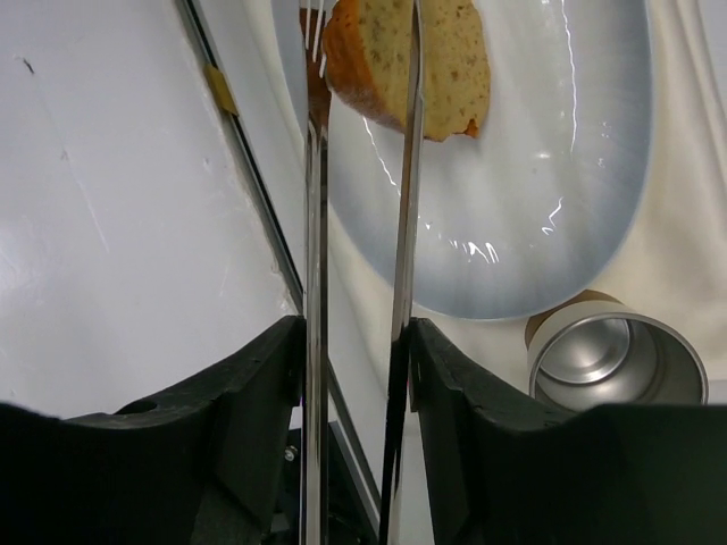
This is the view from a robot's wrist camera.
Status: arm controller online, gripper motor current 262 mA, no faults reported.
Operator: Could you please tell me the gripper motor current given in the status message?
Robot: 262 mA
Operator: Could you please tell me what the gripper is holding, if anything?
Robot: The gripper is holding shiny metal utensil handles, the left one ending in fork-like tines.
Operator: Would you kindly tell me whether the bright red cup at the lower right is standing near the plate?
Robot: The cup near the plate is actually silver-coloured, not bright red.
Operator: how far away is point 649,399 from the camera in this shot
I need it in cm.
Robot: The camera is separated from point 649,399 by 23.1 centimeters.
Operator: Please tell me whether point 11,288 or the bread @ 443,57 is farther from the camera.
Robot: Comparing the bread @ 443,57 and point 11,288, the more distant object is point 11,288.
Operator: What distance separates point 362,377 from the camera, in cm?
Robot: The distance from the camera to point 362,377 is 34.1 centimeters.
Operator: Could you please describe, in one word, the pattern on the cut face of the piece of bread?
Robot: Speckled
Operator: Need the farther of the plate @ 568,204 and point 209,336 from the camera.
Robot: Measured from the camera, the farther of the plate @ 568,204 and point 209,336 is point 209,336.
